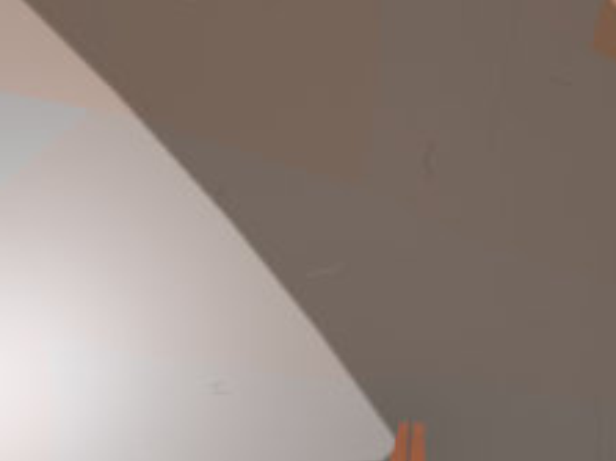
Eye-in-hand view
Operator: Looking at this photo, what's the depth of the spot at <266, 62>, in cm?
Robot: Looks like 15.8 cm.
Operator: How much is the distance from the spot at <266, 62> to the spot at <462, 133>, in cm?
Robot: 4.4 cm
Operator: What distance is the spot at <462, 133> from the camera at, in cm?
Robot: That's 15.8 cm.
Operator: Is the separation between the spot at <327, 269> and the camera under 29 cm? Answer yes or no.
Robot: Yes
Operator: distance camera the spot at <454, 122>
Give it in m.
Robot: Roughly 0.158 m.
